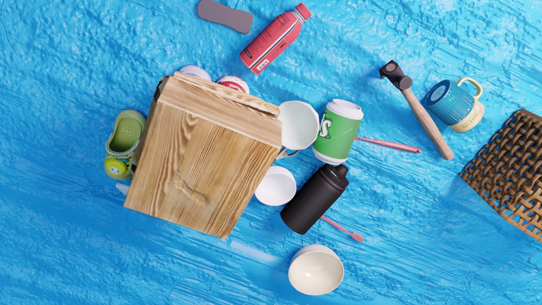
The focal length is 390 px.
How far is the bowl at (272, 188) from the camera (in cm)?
98.5
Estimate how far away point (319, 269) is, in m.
1.039
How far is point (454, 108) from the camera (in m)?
0.853
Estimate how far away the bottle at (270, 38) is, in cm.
84.4
